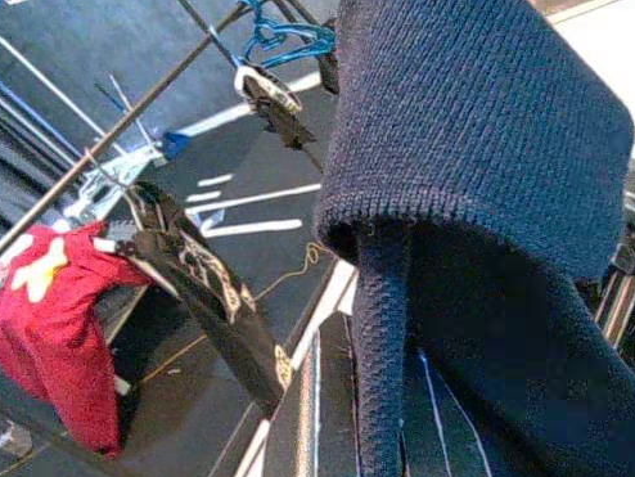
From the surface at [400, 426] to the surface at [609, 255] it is 4 centimetres.
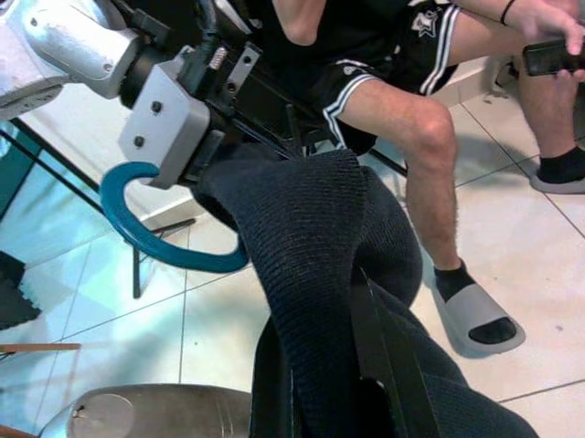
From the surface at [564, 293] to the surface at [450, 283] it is 25 centimetres.
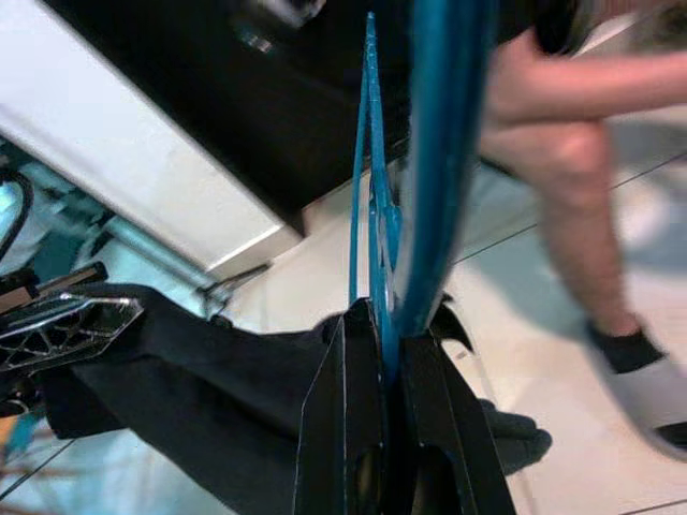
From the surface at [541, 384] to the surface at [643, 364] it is 19 centimetres.
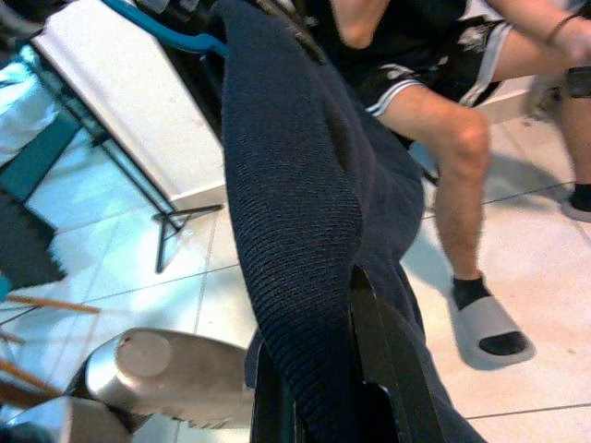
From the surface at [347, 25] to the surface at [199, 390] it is 68 centimetres.
